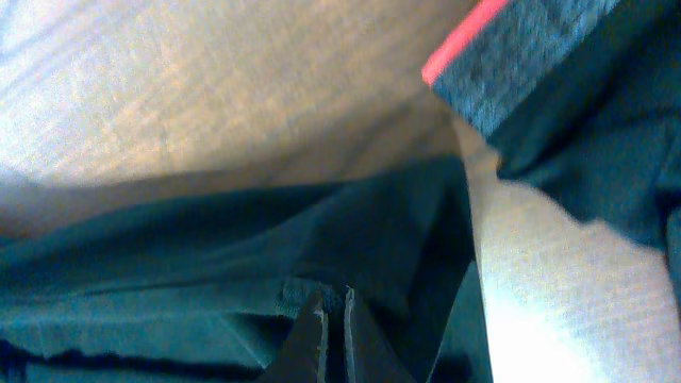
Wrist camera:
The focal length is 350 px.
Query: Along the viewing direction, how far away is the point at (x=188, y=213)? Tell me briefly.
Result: Somewhere near 24.4 cm.
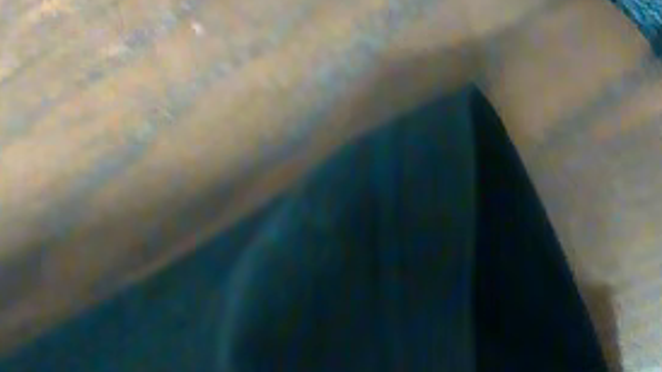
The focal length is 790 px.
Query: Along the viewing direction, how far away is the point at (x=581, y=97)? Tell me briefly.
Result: Somewhere near 17.3 cm.
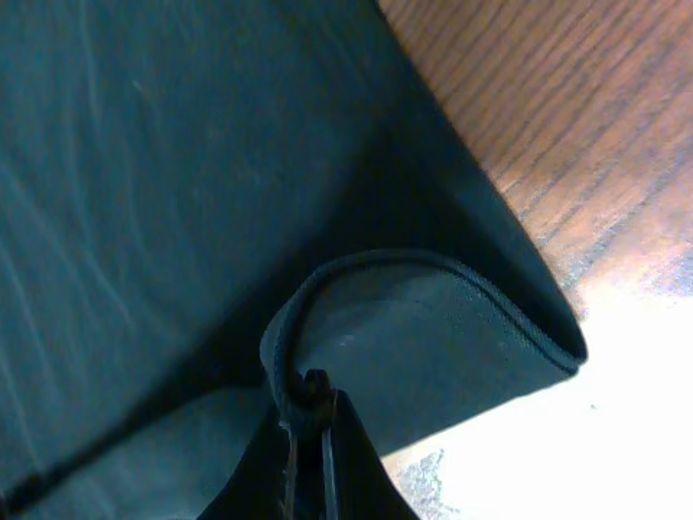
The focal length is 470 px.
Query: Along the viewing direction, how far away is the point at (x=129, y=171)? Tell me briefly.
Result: Somewhere near 21.7 cm.
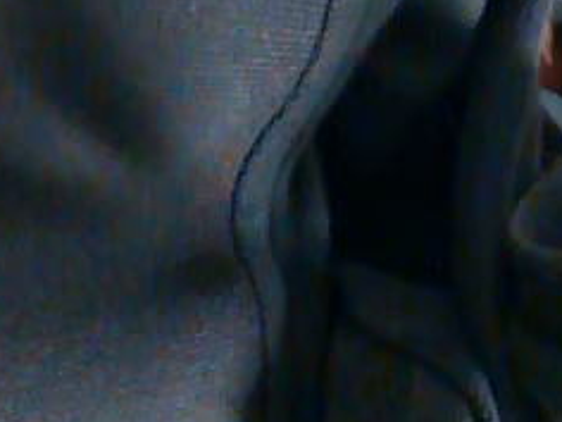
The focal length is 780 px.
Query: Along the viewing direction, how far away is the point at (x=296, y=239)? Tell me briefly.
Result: Somewhere near 13.3 cm.
